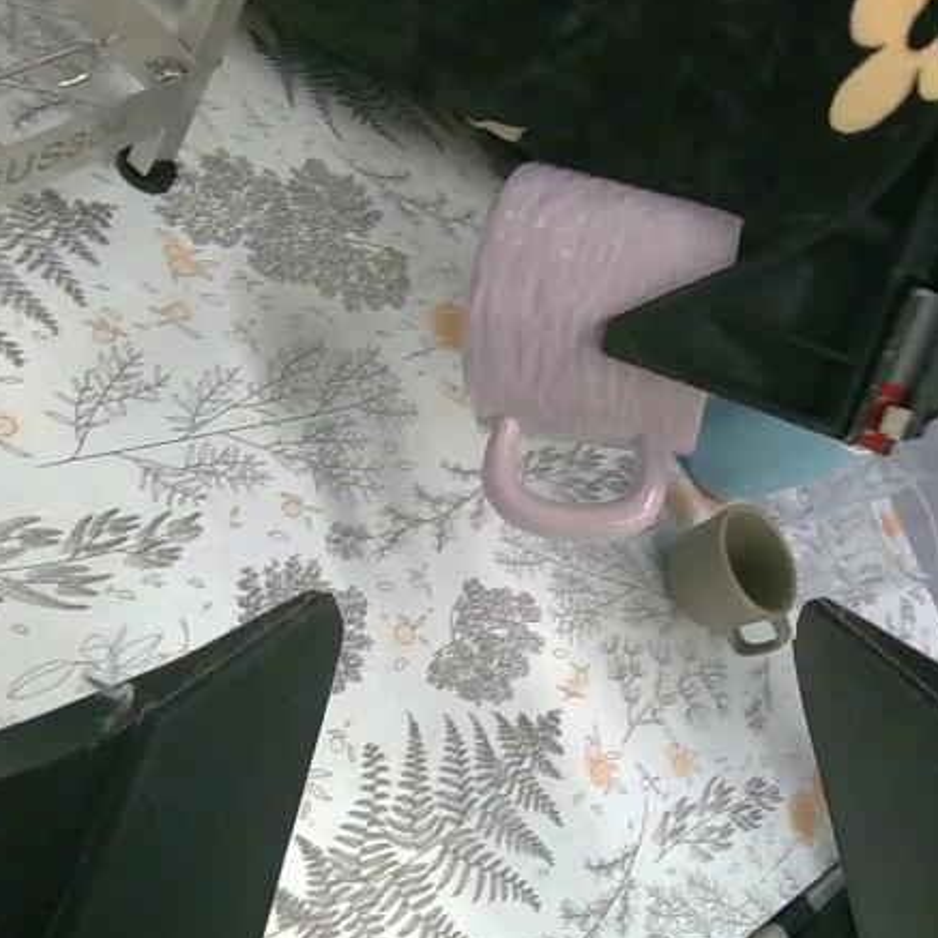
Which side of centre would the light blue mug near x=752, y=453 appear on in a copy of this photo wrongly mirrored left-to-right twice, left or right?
right
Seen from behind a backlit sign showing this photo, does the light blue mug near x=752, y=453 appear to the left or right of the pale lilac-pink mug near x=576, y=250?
left
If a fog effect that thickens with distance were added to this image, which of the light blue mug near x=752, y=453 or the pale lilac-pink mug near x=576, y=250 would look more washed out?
the light blue mug
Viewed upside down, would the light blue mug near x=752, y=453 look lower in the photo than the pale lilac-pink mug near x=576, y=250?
no
